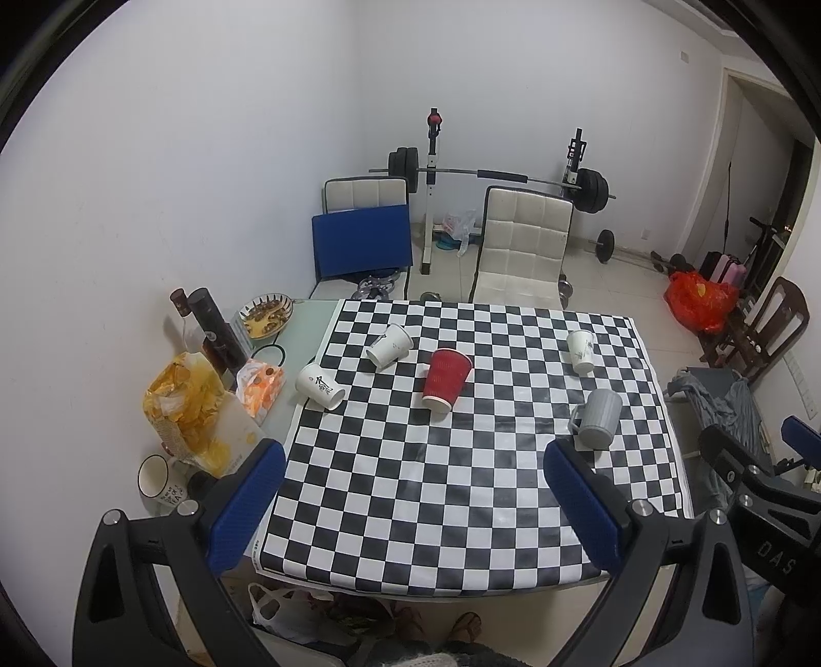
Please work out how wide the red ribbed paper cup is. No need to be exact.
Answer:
about 7 centimetres
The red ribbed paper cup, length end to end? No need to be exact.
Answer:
about 13 centimetres
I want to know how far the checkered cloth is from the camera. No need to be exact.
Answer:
about 51 centimetres
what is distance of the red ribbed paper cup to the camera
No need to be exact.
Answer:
about 62 centimetres
